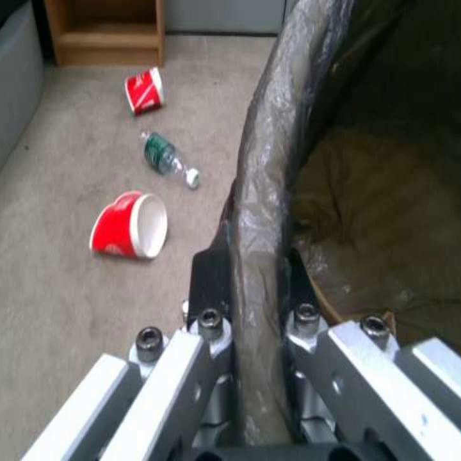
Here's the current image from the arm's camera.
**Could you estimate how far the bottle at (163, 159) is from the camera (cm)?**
78.6 centimetres

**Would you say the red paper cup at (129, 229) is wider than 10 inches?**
no

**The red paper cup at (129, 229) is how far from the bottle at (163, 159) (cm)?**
23.8 centimetres

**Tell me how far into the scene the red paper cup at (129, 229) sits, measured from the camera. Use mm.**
591 millimetres

